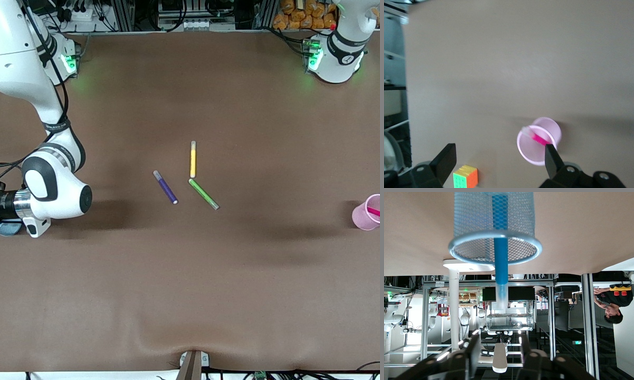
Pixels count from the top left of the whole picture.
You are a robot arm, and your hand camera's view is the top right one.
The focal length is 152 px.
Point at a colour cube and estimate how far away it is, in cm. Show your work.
Location: (465, 176)
Opposite edges: (453, 176), (477, 176)
Span in pixels = 477 − 453 = 24 px
Physical span ≈ 8.6 cm
Distance = focal length × physical span ÷ span in pixels = 152 × 8.6 ÷ 24 = 54.5 cm
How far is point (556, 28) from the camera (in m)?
0.385
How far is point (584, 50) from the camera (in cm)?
36.2
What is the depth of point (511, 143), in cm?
47.8
